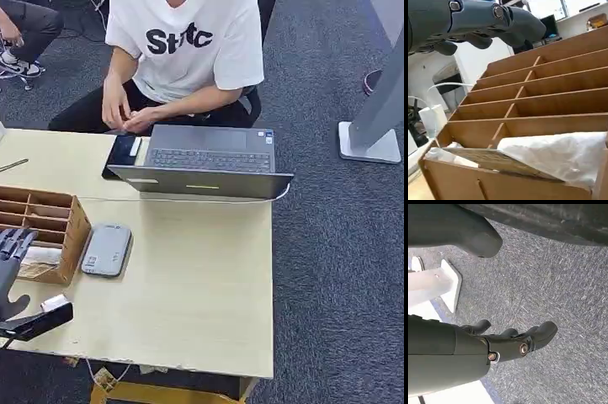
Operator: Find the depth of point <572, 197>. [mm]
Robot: ~129 mm
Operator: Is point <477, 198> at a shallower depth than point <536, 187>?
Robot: nope
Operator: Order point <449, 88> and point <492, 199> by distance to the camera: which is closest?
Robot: point <492, 199>
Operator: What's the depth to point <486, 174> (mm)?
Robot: ~171 mm
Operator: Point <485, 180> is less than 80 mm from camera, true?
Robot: nope
